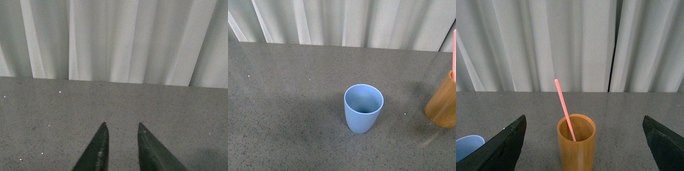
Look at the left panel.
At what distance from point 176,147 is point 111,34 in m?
0.38

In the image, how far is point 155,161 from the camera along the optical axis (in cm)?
7.2

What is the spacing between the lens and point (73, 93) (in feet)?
1.95

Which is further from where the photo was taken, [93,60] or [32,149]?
[93,60]

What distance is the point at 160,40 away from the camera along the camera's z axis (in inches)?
23.80

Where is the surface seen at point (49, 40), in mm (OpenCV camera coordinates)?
(-207, -143, 591)

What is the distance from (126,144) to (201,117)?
0.25 meters

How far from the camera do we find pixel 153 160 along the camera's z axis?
75 mm

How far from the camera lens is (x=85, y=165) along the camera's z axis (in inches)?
2.61

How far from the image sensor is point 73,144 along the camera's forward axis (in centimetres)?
41.4

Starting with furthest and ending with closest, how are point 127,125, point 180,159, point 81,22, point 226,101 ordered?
point 226,101
point 81,22
point 127,125
point 180,159

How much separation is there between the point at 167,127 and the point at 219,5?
37.7 cm

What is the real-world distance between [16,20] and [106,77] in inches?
13.62

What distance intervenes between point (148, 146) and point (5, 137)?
43.9 centimetres

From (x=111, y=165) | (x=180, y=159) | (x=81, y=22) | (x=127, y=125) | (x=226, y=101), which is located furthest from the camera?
(x=226, y=101)

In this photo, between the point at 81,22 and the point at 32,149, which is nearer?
the point at 32,149

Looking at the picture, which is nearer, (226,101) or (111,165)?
(111,165)

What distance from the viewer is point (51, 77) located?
66.4 cm

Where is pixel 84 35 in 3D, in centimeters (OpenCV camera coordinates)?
(-9.0, -15.2, 57.2)

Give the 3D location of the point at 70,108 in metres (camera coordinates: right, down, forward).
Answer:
(-0.125, 0.065, 0.524)

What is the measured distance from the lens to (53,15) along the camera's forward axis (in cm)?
56.3

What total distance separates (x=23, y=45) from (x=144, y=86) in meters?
0.43

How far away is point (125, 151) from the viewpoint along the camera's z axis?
16.12 inches
